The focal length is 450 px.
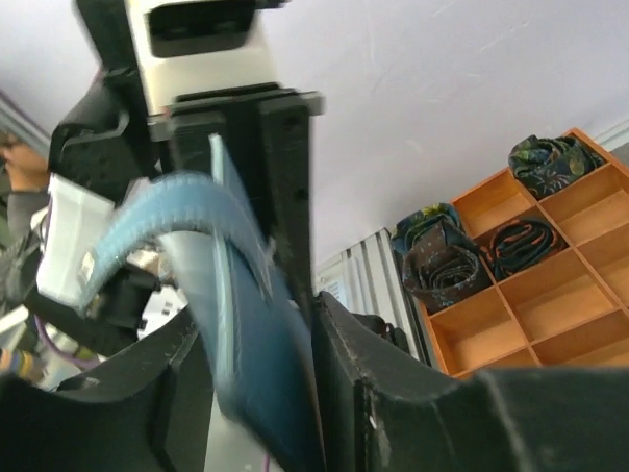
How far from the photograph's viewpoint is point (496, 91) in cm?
64.1

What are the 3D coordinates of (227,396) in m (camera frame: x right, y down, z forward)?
(-0.017, 0.032, 0.088)

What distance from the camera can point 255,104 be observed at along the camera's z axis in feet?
0.63

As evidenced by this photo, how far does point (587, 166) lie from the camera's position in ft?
1.76

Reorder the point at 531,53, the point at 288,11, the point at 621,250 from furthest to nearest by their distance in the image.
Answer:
the point at 531,53 → the point at 288,11 → the point at 621,250

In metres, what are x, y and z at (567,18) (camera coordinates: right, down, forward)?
(0.309, -0.268, 0.587)

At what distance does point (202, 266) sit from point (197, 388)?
27 mm

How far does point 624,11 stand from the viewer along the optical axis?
58.7 centimetres

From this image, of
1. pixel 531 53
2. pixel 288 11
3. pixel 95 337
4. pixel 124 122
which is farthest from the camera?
pixel 531 53

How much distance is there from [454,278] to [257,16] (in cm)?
44.0

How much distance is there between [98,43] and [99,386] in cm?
23.7

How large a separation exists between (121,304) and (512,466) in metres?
0.45

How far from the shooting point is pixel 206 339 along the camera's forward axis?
9.7cm

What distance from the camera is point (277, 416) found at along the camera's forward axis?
0.10 metres

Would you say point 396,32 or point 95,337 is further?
point 396,32

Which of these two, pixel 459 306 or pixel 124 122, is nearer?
pixel 124 122

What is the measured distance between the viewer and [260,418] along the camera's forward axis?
0.299ft

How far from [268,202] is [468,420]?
175mm

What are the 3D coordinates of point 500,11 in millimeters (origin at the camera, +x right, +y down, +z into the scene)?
(226, -274, 577)

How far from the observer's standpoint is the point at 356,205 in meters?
0.75

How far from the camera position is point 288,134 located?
19.2 cm

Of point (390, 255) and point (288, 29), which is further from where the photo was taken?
point (390, 255)
